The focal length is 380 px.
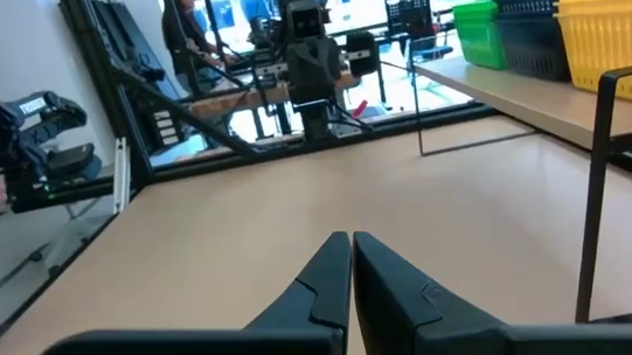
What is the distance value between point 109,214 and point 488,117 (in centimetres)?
73.0

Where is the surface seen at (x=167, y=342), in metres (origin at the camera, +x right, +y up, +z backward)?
(-0.013, -0.015, -0.034)

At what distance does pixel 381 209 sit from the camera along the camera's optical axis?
497mm

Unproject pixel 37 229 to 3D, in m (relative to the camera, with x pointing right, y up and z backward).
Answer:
(-0.460, -0.086, -0.630)

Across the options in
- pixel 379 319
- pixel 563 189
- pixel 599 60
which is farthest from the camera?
pixel 563 189

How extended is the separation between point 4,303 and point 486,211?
58.1 centimetres

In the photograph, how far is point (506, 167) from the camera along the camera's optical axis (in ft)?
1.77

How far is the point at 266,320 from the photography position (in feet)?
0.20

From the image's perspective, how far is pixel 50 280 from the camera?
488mm

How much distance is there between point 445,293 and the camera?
0.227 feet

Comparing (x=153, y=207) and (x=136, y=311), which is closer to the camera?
(x=136, y=311)

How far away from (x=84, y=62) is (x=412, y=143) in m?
0.60

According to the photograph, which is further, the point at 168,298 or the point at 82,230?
the point at 82,230

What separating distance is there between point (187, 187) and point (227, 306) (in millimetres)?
383

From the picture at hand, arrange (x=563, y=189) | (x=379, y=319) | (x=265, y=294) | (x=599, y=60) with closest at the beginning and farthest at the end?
(x=379, y=319)
(x=599, y=60)
(x=265, y=294)
(x=563, y=189)

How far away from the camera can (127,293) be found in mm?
429

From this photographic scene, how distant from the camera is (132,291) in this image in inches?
17.00

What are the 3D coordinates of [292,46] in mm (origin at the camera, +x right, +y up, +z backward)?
(-32, 183, -538)

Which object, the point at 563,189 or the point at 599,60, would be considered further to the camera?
the point at 563,189

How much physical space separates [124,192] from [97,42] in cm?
26.2

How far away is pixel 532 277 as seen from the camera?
1.094 ft

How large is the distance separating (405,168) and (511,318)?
0.33 m

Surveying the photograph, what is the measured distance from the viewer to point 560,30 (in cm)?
30.0
